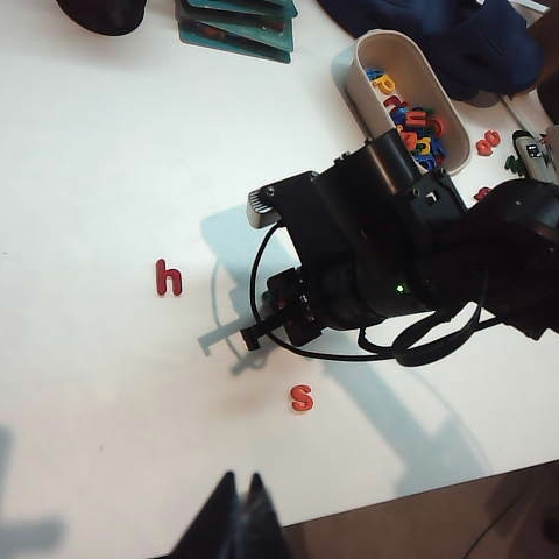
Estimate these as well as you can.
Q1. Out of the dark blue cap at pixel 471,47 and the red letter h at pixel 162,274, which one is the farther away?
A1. dark blue cap

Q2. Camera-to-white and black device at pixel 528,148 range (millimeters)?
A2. 753

